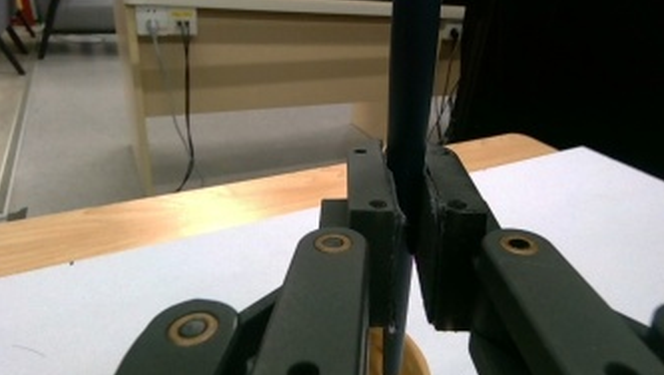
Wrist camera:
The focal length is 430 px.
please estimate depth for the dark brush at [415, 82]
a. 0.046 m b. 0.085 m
b.
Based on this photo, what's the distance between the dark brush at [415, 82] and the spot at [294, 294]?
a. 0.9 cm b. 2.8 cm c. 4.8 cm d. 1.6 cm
c.
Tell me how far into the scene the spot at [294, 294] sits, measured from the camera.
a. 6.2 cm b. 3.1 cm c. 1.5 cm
a.
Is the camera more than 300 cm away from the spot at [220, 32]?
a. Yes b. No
b.
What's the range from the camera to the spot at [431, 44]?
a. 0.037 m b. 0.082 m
b.
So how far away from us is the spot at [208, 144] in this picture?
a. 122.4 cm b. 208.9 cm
b.
